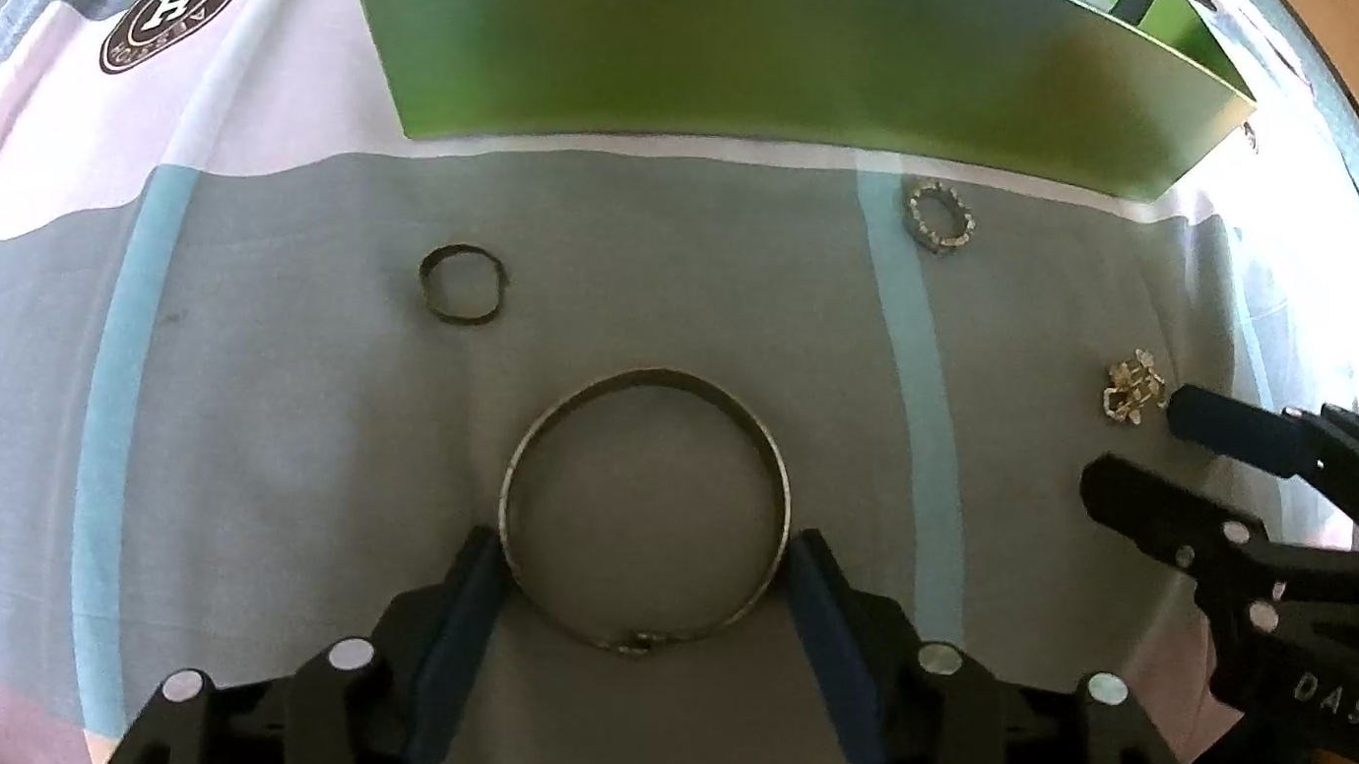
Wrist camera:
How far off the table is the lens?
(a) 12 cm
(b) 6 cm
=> a
